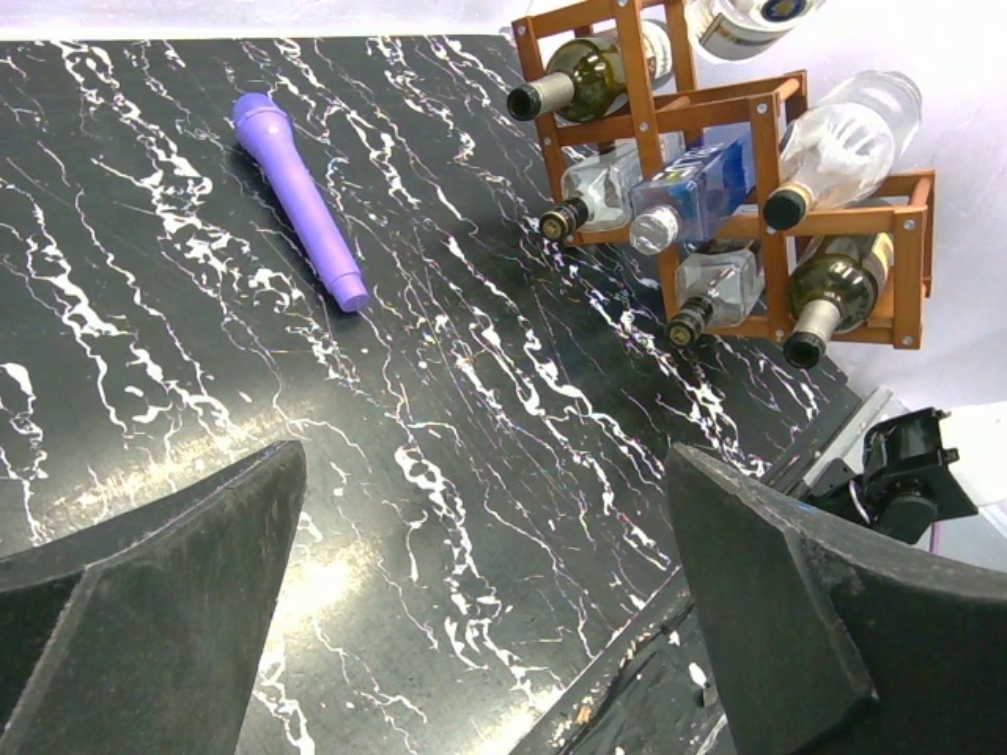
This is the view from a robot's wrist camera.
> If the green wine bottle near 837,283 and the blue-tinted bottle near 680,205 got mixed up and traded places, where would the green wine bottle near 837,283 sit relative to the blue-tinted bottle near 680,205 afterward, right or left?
Left.
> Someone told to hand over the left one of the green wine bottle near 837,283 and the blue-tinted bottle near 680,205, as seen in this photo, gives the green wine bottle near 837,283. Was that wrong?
Yes.
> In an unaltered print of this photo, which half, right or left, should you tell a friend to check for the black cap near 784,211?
Right.
